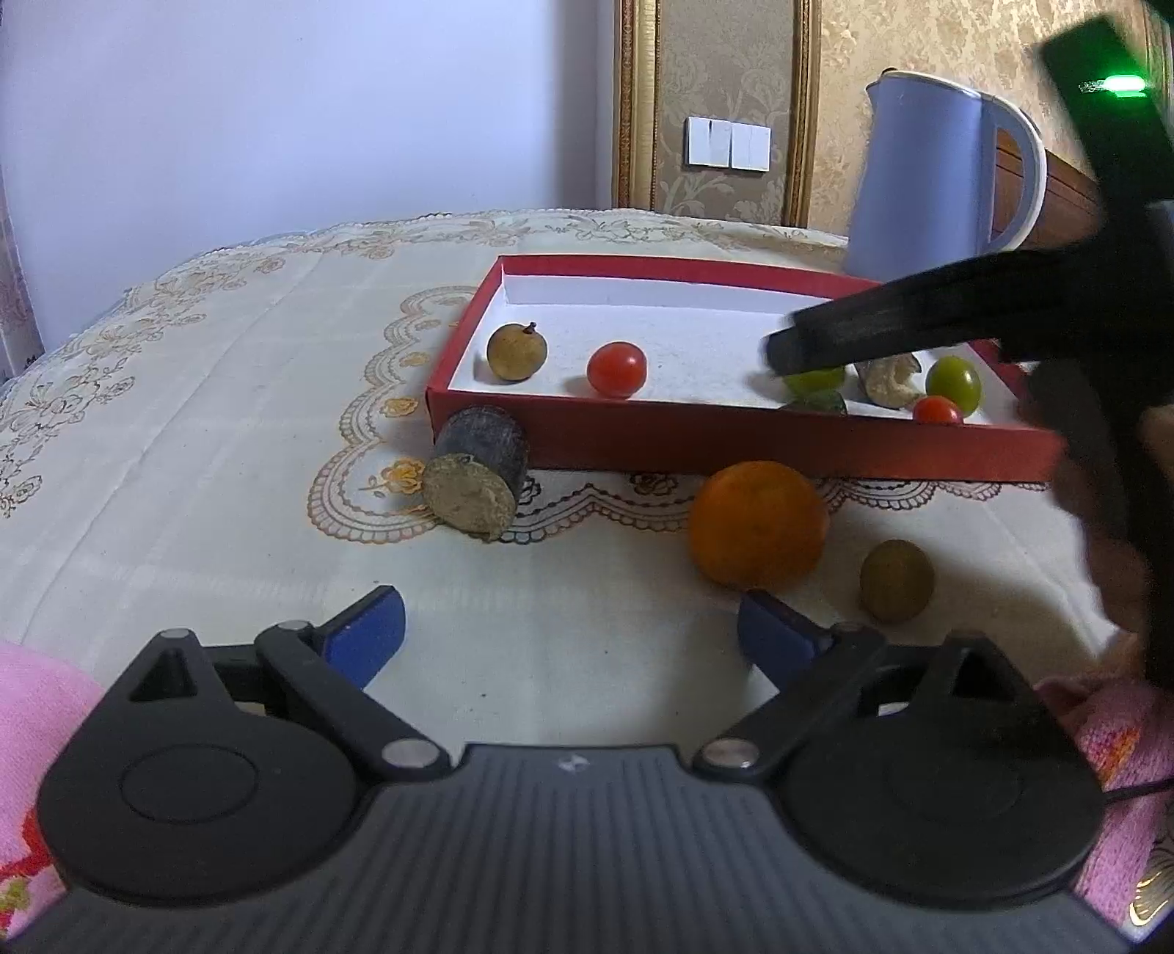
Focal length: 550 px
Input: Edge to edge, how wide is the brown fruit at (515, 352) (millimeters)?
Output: 29 millimeters
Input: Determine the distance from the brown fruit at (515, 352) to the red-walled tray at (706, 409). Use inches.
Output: 4.0 inches
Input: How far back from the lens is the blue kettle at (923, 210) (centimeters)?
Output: 38.1 centimeters
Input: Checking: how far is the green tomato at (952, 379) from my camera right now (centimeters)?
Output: 23.6 centimeters
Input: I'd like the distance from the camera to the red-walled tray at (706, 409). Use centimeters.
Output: 18.7 centimeters
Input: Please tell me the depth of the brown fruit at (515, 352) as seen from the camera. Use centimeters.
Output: 25.0 centimeters
